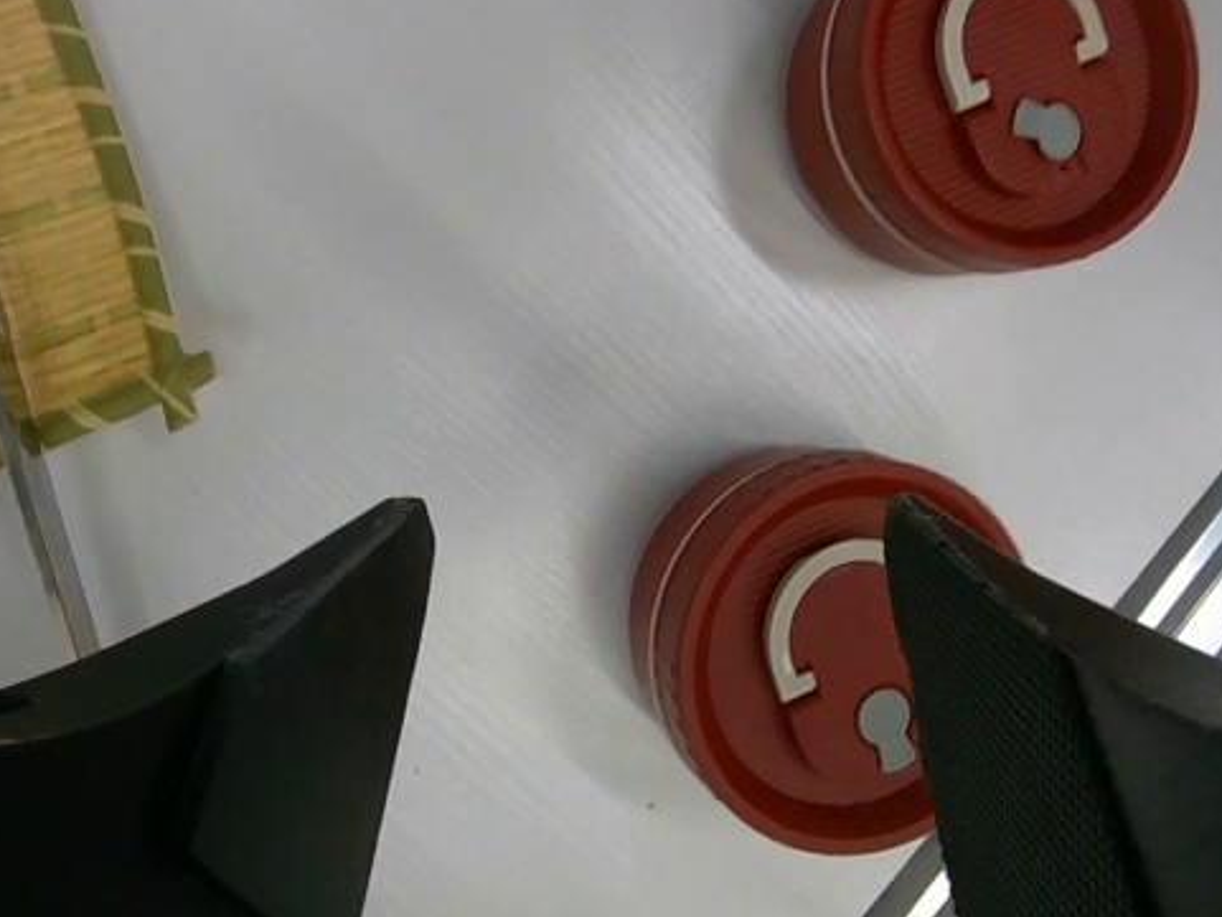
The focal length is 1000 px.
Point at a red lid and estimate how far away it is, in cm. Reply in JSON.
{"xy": [773, 674], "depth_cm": 27.9}
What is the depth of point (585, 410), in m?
0.324
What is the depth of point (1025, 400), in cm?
36.6
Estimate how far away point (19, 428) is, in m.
0.260
